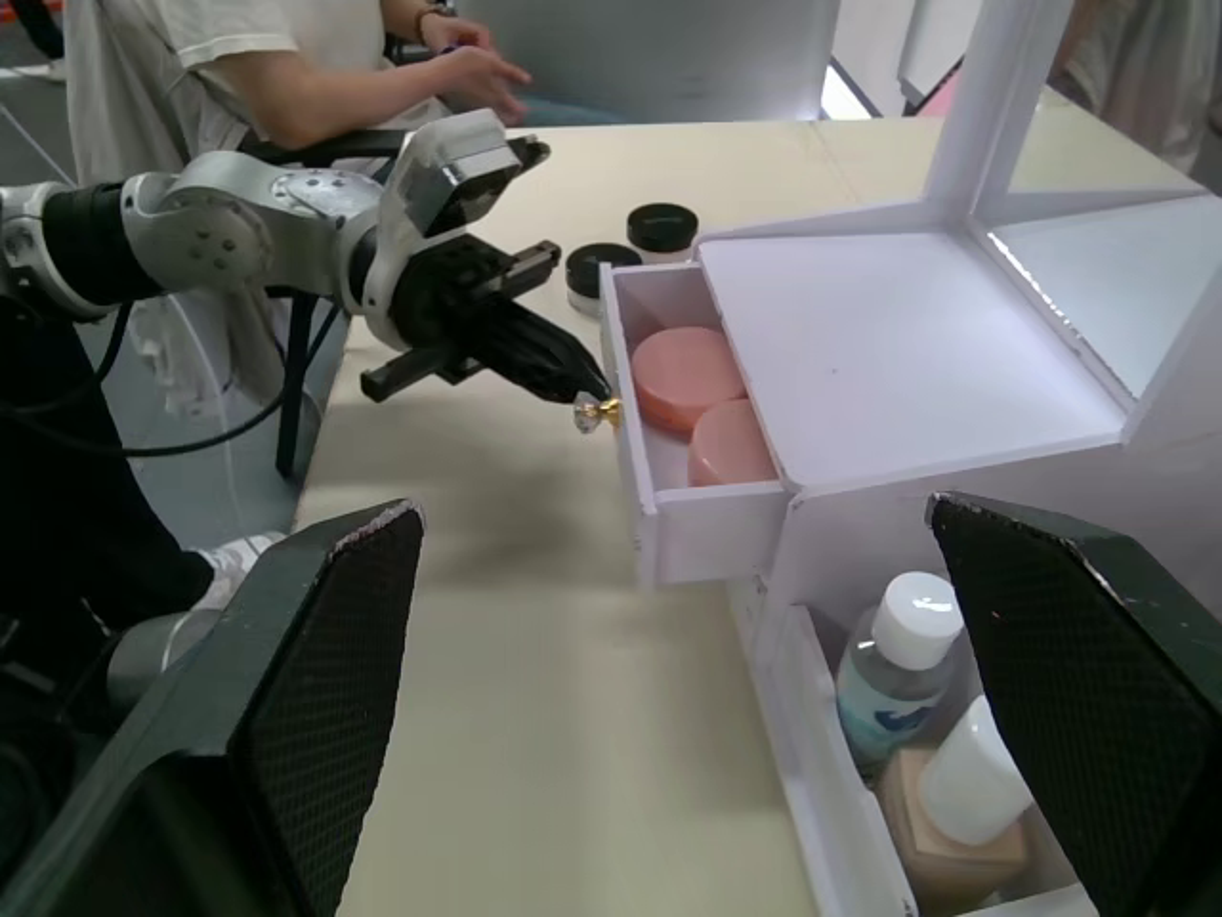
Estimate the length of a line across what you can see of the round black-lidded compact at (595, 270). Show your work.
True size ≈ 5.2 cm
Edges: (571, 303), (615, 245)
Size in the image = √((615 - 571)² + (303 - 245)²) = 73 px
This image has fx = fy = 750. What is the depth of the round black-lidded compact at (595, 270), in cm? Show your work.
Distance = focal length × true size / size in the image = 750 × 5.2 / 73 = 53.4 cm
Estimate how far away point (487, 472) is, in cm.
40.7
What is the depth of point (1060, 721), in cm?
7.6
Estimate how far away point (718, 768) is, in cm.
29.7
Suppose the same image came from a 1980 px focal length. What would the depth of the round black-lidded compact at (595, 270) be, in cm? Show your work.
Distance = focal length × true size / size in the image = 1980 × 5.2 / 73 = 141.0 cm
